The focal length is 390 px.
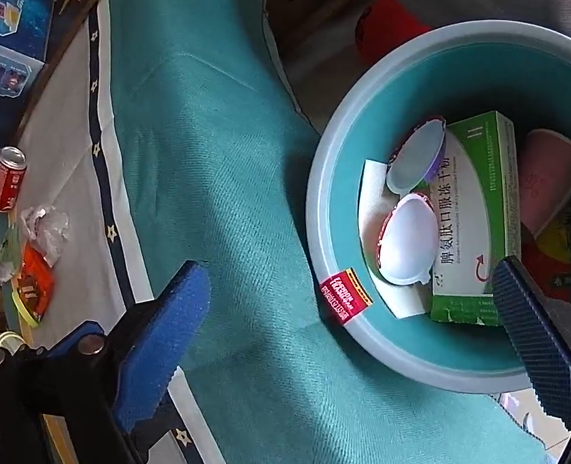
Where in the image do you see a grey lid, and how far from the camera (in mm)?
(417, 158), 286 mm

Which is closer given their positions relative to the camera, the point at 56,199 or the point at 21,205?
the point at 56,199

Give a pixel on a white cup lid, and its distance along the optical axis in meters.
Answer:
[411, 237], 0.288 meters

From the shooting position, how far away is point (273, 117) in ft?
1.108

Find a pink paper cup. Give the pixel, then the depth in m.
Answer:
(549, 174), 0.258 m

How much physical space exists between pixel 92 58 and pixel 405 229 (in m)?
0.400

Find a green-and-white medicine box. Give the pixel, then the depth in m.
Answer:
(474,215), 0.261 m

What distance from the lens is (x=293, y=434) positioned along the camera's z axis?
0.678ft

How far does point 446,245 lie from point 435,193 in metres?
0.044

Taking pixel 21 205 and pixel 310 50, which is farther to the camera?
pixel 310 50

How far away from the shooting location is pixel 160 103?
0.287 meters

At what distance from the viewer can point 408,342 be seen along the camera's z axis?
242mm

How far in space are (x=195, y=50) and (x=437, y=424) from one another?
359 millimetres

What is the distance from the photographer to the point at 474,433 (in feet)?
0.800

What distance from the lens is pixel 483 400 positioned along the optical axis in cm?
27.9

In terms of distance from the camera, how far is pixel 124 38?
1.135ft

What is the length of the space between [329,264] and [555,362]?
7.54 inches

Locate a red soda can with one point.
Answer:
[6,178]

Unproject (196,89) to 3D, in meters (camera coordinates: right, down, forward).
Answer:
(-0.072, -0.107, 0.282)

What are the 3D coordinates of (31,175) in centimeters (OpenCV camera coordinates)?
(-38.6, -6.3, 48.8)

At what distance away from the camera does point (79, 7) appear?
1.377 ft

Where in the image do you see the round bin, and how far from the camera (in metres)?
(490, 32), 0.191 metres

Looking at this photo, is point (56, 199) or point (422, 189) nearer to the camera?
point (422, 189)
